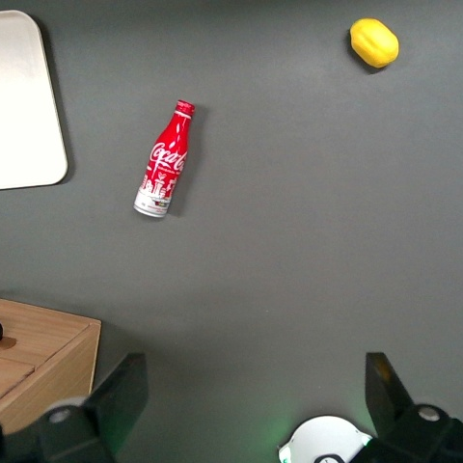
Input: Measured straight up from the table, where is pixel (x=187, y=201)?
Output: 0.0 centimetres
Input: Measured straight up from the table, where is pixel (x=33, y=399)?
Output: 18.5 centimetres
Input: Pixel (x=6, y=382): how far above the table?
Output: 20.0 centimetres
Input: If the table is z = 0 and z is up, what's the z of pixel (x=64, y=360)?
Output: 11.2 centimetres
